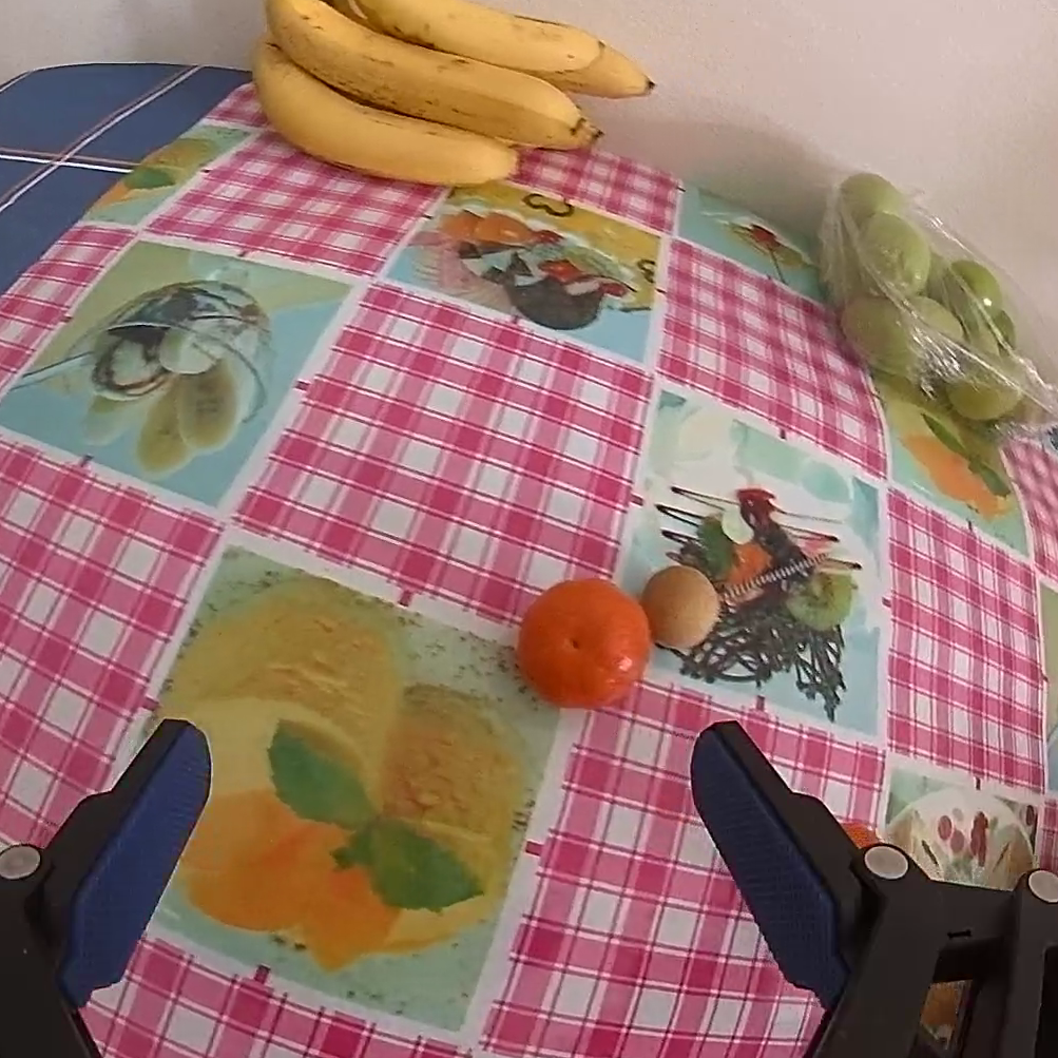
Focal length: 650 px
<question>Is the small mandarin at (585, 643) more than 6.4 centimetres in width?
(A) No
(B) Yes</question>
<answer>A</answer>
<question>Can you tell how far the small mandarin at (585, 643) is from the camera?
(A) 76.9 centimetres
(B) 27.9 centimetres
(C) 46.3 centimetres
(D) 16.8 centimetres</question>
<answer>D</answer>
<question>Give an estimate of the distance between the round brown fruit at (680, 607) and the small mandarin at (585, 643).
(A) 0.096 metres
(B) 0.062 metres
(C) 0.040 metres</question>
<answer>C</answer>
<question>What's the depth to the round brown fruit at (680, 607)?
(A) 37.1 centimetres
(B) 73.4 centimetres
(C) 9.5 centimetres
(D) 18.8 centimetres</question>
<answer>D</answer>
